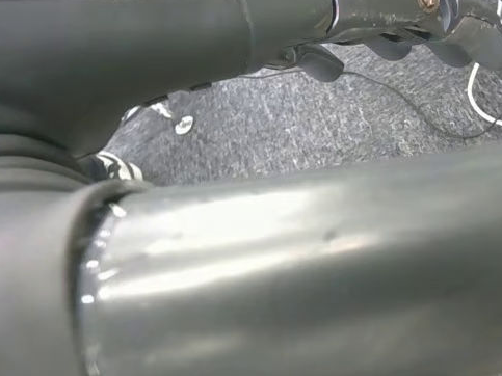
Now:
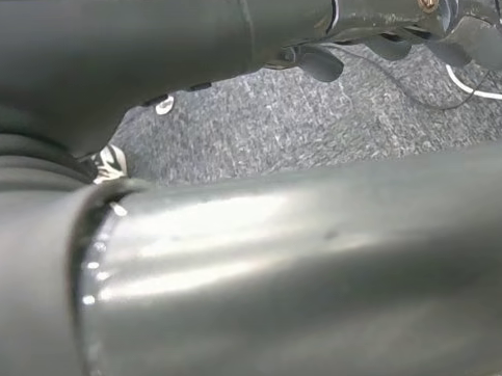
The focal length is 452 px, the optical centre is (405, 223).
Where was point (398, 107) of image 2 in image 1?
[418, 134]
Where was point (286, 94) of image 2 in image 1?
[305, 117]
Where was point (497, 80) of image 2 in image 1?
out of view
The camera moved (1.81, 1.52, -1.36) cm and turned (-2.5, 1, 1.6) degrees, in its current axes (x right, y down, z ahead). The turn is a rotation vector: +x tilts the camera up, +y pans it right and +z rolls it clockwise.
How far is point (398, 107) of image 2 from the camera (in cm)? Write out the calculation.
In image 1: (418, 134)
Lens distortion: small
Corrected for the turn = (418, 134) rotated by (2.5, -1, -1.6) degrees = (407, 113)
Disparity in x = 407 − 398 = 9 px, too small to triangulate
Estimated depth ≈ 89.2 cm
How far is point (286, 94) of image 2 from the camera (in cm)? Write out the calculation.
In image 1: (305, 117)
Lens distortion: small
Corrected for the turn = (305, 117) rotated by (2.5, -1, -1.6) degrees = (292, 98)
Disparity in x = 292 − 286 = 6 px, too small to triangulate
Estimated depth ≈ 99.8 cm
